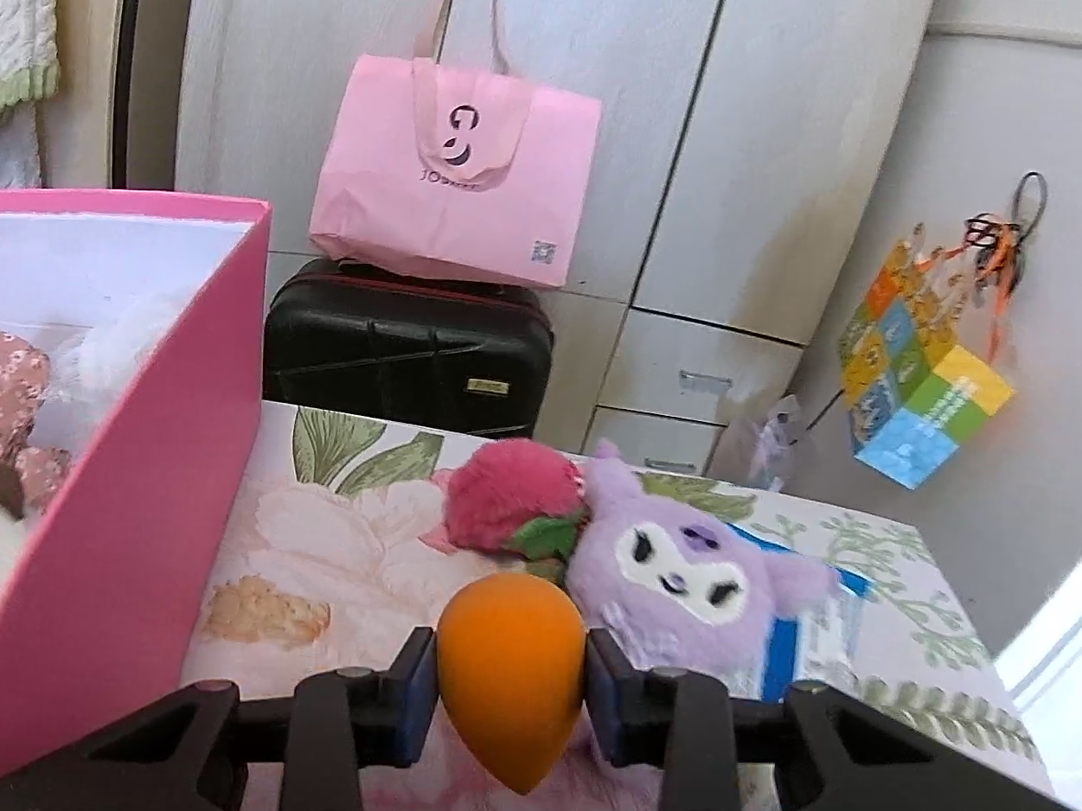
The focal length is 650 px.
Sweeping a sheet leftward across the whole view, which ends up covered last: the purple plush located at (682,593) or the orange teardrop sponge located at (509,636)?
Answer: the orange teardrop sponge
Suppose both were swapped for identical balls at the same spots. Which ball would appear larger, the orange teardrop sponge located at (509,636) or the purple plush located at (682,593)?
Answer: the orange teardrop sponge
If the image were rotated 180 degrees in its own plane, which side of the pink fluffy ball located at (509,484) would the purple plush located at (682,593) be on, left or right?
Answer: left
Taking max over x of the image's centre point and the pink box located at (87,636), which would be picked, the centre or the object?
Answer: the centre
